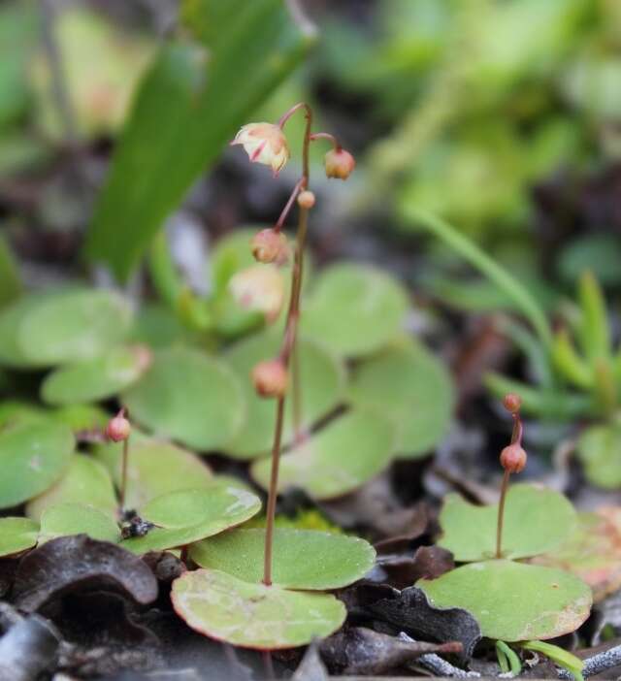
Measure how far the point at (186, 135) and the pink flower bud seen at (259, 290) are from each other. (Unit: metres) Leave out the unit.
0.061
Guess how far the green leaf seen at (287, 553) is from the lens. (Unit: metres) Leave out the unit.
0.134
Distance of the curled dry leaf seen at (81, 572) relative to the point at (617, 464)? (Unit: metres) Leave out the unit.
0.073
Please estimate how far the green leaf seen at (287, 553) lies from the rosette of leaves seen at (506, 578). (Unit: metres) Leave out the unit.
0.022
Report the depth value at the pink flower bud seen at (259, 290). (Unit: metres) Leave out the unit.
0.123
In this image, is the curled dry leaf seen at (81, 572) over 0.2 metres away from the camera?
no
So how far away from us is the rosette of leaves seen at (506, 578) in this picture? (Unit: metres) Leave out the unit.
0.137
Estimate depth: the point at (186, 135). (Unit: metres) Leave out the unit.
0.179
